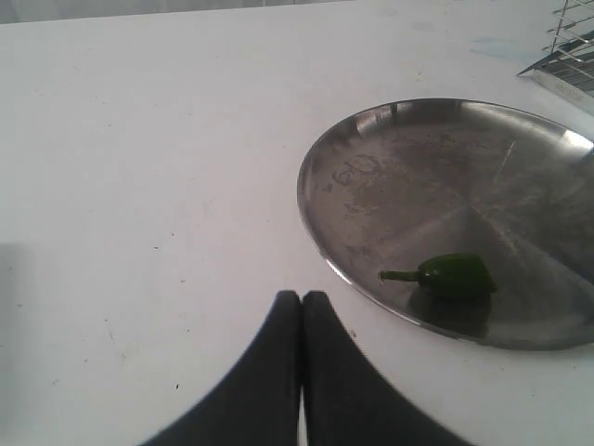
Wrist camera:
Input: By how much, and which way, is the vegetable at pixel (450,276) off to the side of the gripper? [m] Number only. Positive means right.
Output: 0.09
Input: Suppose you drive the end effector forward by 0.08 metres. Would you still come up short of the vegetable at pixel (450,276)? Reply YES or NO.
Output: YES
